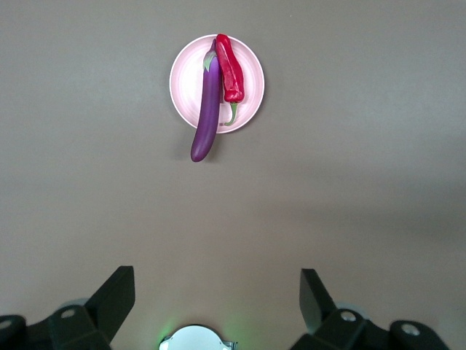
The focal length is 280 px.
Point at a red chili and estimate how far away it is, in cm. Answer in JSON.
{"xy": [231, 72], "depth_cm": 56.8}
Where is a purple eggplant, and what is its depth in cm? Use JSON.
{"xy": [207, 124], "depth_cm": 56.5}
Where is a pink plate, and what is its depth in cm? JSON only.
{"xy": [186, 69], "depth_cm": 60.0}
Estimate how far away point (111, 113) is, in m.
0.626
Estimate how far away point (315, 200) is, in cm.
66.1
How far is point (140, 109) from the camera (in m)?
0.625
